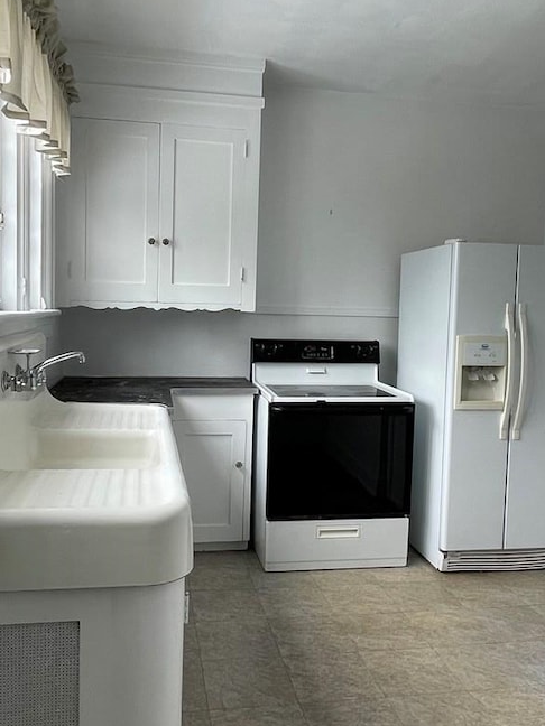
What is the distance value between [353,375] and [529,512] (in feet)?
3.79

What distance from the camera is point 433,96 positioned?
3797 mm

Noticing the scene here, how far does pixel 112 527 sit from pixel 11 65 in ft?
3.81

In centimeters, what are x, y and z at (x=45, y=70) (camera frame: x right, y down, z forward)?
(-74, -95, 219)

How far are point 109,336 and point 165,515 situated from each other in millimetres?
2602

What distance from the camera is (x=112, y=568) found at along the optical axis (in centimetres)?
111

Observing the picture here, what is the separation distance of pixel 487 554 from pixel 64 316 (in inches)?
97.1

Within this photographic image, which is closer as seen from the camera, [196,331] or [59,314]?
[59,314]

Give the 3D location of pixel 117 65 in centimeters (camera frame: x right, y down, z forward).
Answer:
(-73, -140, 318)

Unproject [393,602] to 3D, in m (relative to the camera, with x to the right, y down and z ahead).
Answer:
(0.53, 1.05, 2.97)

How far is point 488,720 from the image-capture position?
2121 millimetres

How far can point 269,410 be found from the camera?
3.18 meters

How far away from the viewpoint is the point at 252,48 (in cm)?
312

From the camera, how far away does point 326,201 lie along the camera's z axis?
12.5 ft

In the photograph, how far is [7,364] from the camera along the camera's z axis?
1888 millimetres

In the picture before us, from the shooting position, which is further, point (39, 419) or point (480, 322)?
point (480, 322)

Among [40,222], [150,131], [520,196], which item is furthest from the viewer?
[520,196]

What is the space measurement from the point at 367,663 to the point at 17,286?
1810 mm

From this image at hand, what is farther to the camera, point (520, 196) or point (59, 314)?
point (520, 196)

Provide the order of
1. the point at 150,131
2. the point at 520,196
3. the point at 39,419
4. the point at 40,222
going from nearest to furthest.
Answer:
1. the point at 39,419
2. the point at 40,222
3. the point at 150,131
4. the point at 520,196

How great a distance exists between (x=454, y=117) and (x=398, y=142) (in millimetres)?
364

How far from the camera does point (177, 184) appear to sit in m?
3.27

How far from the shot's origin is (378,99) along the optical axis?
12.5 ft
